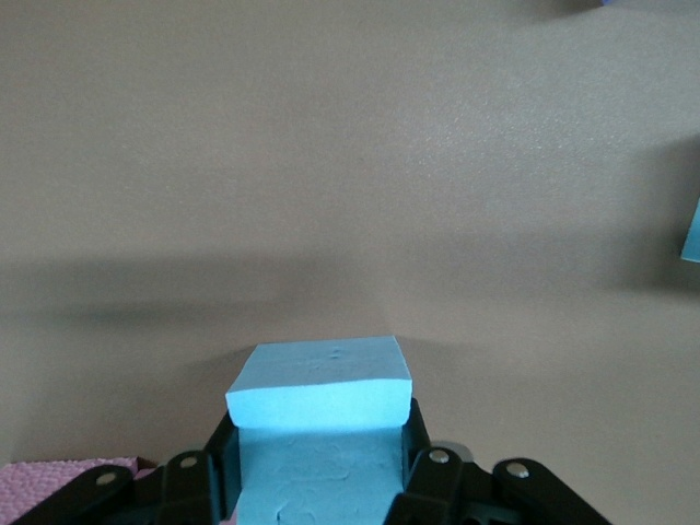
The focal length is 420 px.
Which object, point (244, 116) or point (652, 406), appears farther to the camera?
point (652, 406)

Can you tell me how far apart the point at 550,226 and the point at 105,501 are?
0.18 metres

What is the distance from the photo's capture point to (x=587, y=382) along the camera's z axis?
0.19m

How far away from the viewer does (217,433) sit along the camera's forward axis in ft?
0.43

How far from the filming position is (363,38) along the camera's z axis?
0.17 meters

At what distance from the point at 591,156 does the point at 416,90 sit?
3.14 inches

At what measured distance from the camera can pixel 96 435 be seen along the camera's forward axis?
19.4cm

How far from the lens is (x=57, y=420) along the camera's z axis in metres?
0.19

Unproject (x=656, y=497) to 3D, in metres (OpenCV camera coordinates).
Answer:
(0.144, 0.111, 0.199)

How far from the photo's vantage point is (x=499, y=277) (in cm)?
18.5

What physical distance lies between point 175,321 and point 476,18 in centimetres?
18.0

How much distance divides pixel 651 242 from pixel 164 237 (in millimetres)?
211

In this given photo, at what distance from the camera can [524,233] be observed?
0.18m

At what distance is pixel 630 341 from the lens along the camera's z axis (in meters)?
0.19

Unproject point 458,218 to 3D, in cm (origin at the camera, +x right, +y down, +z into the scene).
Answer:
(4.5, -2.0, 18.1)

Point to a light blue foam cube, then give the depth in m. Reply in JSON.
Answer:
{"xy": [318, 385], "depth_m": 0.133}
